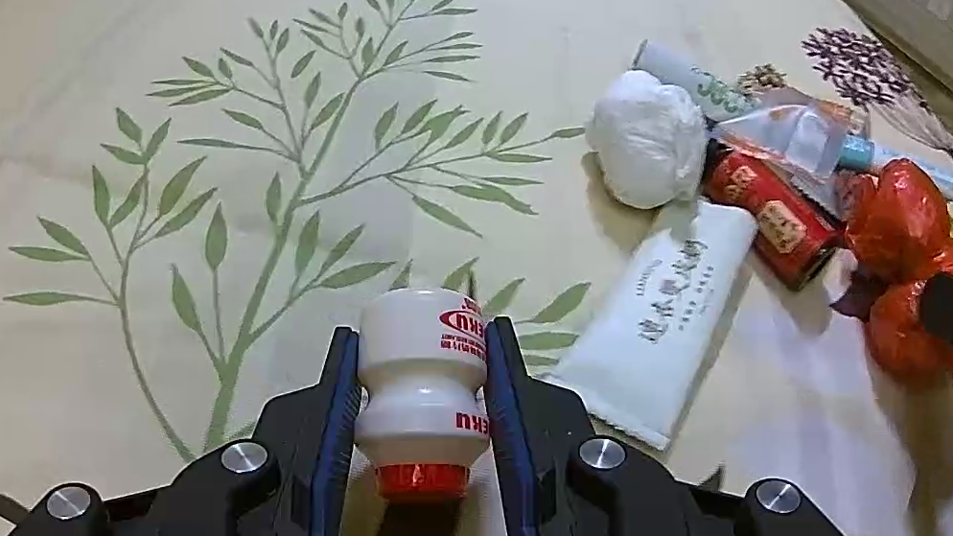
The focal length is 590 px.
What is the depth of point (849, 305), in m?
0.17
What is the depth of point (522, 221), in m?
0.19
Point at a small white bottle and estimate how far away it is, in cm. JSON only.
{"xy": [421, 427], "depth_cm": 10.0}
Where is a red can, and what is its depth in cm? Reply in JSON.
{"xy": [794, 241], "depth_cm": 16.7}
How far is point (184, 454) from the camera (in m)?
0.13
